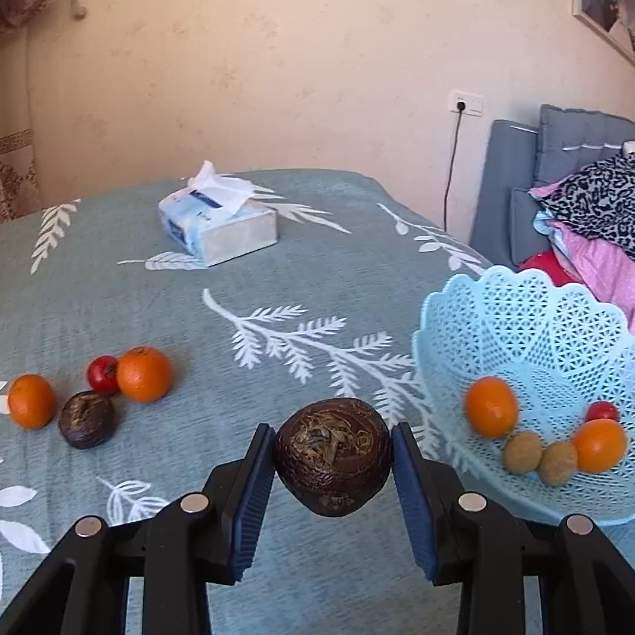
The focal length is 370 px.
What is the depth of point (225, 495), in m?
0.08
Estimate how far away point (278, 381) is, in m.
0.25
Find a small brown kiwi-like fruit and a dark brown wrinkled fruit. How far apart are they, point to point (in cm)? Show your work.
Small brown kiwi-like fruit: at (86, 420), depth ≈ 18.4 cm
Dark brown wrinkled fruit: at (331, 450), depth ≈ 10.5 cm
Offset in the image plane ≈ 15.0 cm
Depth offset = 18.4 − 10.5 = 7.9 cm
Distance = √(offset in the image plane² + depth offset²) = √(15.0² + 7.9²) = 17.0 cm
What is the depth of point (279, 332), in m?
0.29
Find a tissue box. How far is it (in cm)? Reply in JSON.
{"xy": [248, 229], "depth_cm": 36.3}
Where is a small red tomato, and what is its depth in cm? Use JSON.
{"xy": [99, 374], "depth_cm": 21.3}
